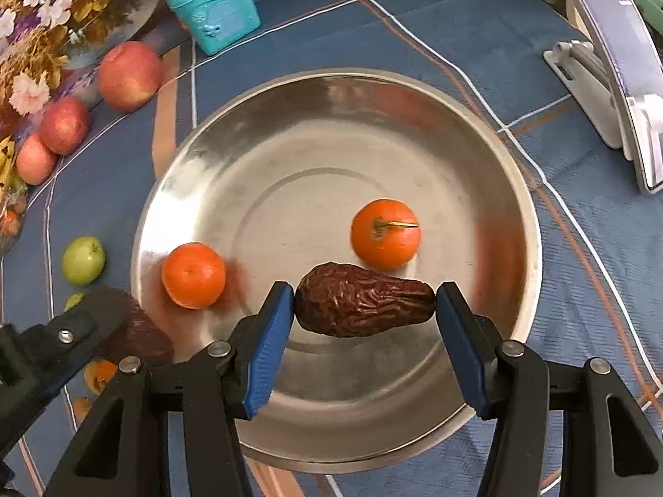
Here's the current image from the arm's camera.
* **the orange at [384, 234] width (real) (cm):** 3.5
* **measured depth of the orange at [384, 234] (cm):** 14.7
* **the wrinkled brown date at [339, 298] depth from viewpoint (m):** 0.105
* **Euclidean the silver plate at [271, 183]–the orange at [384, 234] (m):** 0.094
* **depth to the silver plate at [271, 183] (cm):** 20.1
